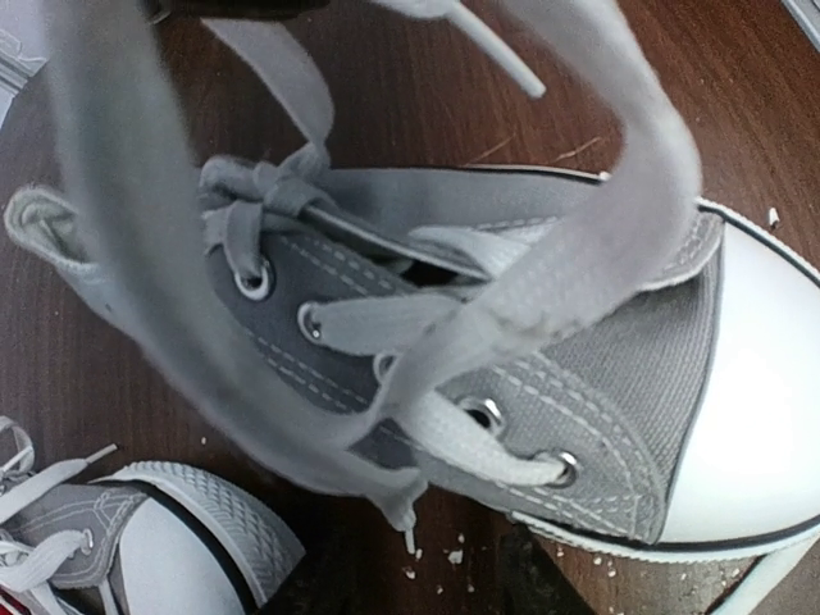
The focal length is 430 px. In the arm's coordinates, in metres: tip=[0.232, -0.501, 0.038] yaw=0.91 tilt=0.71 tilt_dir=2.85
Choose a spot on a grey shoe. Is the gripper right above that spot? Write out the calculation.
Grey shoe: pixel (605, 358)
Where the gripper would land: (450, 521)
Gap right in the image ~ 0.039 m
Gap up in the image ~ 0.040 m
Image right, in the arm's axes = (cos(yaw), sin(yaw)) = (cos(0.91), sin(0.91)) = (0.614, 0.790)
Image up, in the arm's axes = (-sin(yaw), cos(yaw)) = (-0.790, 0.614)
Move = gap right * image right + gap up * image up = 0.039 * (0.614, 0.790) + 0.040 * (-0.790, 0.614) = (-0.008, 0.055) m
New position = tip + move = (0.232, -0.501) + (-0.008, 0.055) = (0.224, -0.446) m
Length of the move = sqrt((-0.008)**2 + 0.055**2) = 0.056 m
Lined up (within 0.02 m)? 0.056 >= 0.02, so no
